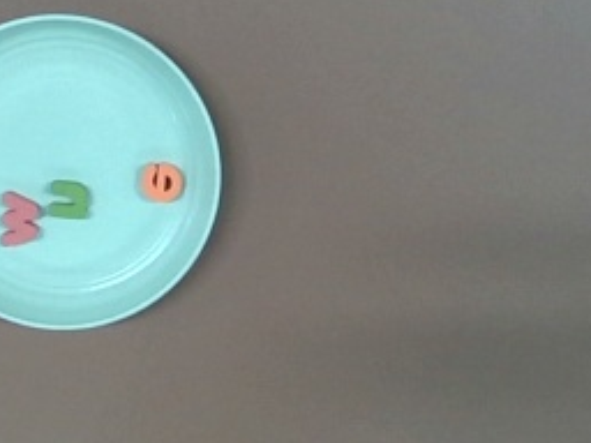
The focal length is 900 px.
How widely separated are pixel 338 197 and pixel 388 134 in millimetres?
51

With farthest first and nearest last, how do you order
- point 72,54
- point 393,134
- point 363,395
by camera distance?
point 363,395 > point 393,134 > point 72,54

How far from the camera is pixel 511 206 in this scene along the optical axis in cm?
60.7

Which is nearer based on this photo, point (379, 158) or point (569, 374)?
point (379, 158)

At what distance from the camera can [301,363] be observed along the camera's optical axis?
2.011ft

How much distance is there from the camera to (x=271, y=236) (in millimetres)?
590

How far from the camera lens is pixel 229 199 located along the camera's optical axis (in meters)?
0.58

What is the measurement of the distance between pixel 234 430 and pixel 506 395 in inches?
7.18

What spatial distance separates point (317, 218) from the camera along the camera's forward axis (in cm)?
59.1

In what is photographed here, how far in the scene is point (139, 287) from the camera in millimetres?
570

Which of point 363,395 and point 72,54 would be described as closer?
point 72,54

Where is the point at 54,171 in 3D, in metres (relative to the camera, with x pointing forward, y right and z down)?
(0.554, -0.153, -0.031)

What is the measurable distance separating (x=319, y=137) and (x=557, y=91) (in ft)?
0.49

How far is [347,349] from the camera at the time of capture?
615 millimetres

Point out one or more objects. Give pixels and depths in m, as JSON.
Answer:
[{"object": "green plate", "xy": [58, 84], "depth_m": 0.540}]

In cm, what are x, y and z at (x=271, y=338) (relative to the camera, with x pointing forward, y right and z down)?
(60.6, -1.8, 7.7)

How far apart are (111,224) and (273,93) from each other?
13.3 cm

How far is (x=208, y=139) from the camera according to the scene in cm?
54.5
